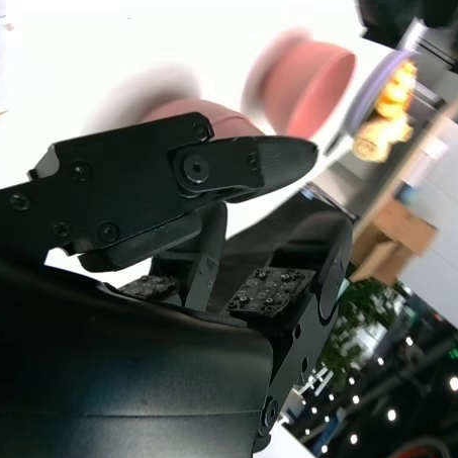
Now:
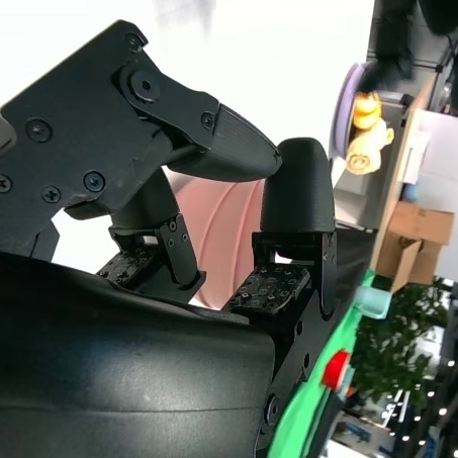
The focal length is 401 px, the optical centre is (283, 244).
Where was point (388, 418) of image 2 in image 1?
[306, 388]
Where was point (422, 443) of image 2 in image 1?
[326, 419]
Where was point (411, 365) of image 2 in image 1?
[344, 350]
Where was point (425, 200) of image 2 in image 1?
[417, 207]
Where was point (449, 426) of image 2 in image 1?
[356, 413]
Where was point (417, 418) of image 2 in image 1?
[331, 396]
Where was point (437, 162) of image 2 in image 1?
[443, 175]
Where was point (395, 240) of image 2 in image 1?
[375, 234]
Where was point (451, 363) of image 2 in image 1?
[380, 361]
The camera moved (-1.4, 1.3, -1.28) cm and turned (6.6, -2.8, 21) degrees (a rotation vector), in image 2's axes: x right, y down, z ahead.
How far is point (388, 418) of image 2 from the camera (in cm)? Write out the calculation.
In image 1: (306, 388)
Lens distortion: small
Corrected for the turn = (306, 388) rotated by (-6.6, 2.8, -21) degrees = (389, 420)
Disparity in y = 420 - 418 = 2 px, too small to triangulate
Estimated depth: about 450.2 cm
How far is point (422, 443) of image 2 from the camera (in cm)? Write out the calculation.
In image 1: (326, 419)
Lens distortion: small
Corrected for the turn = (326, 419) rotated by (-6.6, 2.8, -21) degrees = (421, 445)
Disparity in y = 445 - 443 = 2 px, too small to triangulate
Estimated depth: about 450.3 cm
